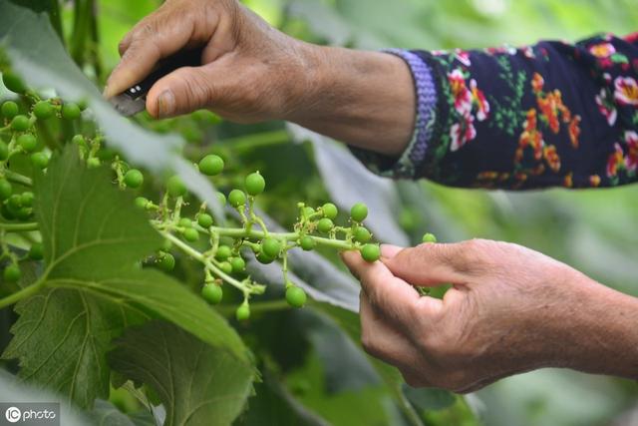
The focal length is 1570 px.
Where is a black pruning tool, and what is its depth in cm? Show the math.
Position in the image: (143, 88)
Edges: (116, 109), (200, 49)
Size in pixels = √((200 − 116)² + (109 − 49)²) = 103 px
Actual size ≈ 7.2 cm
Depth = focal length × actual size / size in pixels = 1570 × 7.2 / 103 = 109.7 cm
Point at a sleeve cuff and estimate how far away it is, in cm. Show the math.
Position in the image: (420, 130)
Edges: (394, 178), (427, 64)
Size in pixels = √((427 − 394)² + (178 − 64)²) = 119 px
Actual size ≈ 10.3 cm
Depth = focal length × actual size / size in pixels = 1570 × 10.3 / 119 = 135.9 cm
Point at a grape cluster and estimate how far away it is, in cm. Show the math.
Position in the image: (247, 235)
Edges: (136, 204), (379, 249)
Size in pixels = √((379 − 136)² + (249 − 204)²) = 247 px
Actual size ≈ 16.1 cm
Depth = focal length × actual size / size in pixels = 1570 × 16.1 / 247 = 102.3 cm
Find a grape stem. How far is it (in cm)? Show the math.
Position in the image: (278, 235)
Edges: (208, 228), (352, 244)
Size in pixels = √((352 − 208)² + (244 − 228)²) = 145 px
Actual size ≈ 9.3 cm
Depth = focal length × actual size / size in pixels = 1570 × 9.3 / 145 = 100.7 cm
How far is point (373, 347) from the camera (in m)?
1.109
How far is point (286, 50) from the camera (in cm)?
118.6
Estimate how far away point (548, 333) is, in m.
1.104
